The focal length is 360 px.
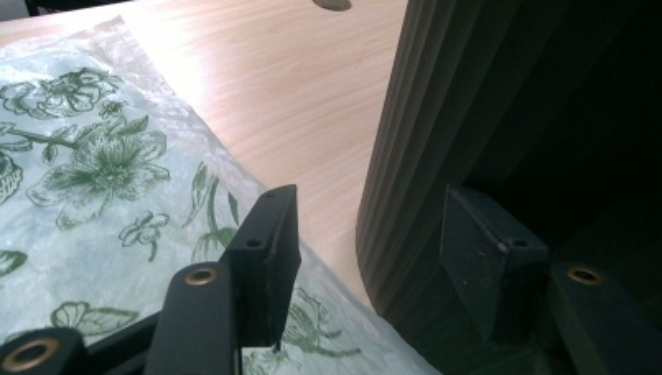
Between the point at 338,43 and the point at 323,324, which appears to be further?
the point at 338,43

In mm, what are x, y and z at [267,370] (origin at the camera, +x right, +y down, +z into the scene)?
(-30, 88, 171)

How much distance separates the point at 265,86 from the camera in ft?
1.019

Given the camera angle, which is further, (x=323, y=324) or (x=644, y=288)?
(x=323, y=324)

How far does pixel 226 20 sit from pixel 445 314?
14.03 inches

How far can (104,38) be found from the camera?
319mm

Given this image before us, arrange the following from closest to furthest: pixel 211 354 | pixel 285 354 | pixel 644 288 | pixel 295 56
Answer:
pixel 211 354, pixel 644 288, pixel 285 354, pixel 295 56

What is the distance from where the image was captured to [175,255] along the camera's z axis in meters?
0.197

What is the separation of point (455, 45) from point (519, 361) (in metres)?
0.098

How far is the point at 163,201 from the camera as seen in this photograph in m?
0.217

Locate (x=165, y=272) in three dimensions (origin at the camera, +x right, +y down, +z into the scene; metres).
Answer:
(-0.087, 0.045, 0.189)

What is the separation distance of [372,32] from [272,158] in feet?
0.759

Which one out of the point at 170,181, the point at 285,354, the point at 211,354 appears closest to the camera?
the point at 211,354

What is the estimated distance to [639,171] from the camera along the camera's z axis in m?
0.066

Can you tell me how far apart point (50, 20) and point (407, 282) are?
385mm

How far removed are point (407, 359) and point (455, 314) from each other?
0.064m

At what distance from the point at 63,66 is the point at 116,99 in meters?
0.064

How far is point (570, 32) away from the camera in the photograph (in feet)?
0.205

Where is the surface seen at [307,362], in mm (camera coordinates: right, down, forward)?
(-12, 87, 176)

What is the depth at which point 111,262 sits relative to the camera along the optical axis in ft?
0.617

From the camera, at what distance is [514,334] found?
0.238ft

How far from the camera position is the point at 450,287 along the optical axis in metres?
0.127

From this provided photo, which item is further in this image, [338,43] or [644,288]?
[338,43]
